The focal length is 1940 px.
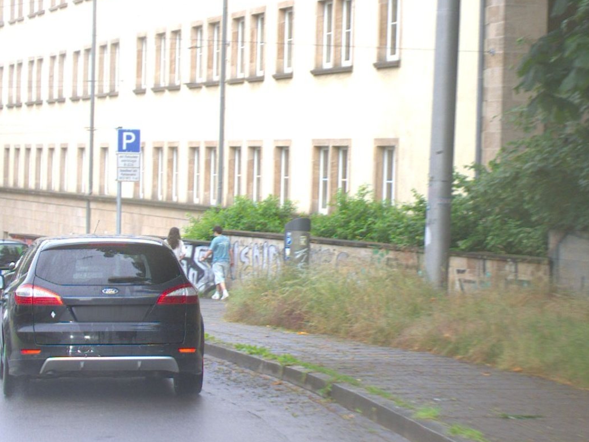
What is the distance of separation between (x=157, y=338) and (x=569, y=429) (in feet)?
14.5

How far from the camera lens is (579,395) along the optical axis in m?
16.1

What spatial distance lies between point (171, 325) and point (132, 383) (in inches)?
37.5

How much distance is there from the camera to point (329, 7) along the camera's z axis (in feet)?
171

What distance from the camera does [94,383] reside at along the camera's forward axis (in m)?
17.2

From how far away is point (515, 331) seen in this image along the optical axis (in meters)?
20.3

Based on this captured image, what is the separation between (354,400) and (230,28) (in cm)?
4488

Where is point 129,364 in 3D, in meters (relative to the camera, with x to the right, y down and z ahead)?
(-1.39, 1.20, 16.34)

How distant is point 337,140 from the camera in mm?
51344

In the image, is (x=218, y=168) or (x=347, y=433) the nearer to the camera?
(x=347, y=433)

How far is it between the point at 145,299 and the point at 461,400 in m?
2.88

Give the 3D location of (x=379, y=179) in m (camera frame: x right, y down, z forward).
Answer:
(2.12, -1.03, 48.64)

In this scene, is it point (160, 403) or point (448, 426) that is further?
point (160, 403)

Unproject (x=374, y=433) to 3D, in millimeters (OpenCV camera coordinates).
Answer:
(589, 1563, 14410)

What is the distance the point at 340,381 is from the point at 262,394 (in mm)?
980

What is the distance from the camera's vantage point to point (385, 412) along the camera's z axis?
49.4 ft

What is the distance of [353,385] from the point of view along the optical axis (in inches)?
677

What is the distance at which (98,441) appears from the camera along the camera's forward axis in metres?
13.8

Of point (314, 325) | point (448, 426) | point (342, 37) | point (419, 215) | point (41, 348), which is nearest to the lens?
point (448, 426)

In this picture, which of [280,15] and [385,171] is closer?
[385,171]

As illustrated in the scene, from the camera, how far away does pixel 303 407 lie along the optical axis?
16.8 metres

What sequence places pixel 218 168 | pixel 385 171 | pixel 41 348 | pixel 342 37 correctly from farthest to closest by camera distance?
pixel 218 168 > pixel 342 37 > pixel 385 171 > pixel 41 348

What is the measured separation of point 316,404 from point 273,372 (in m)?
3.77
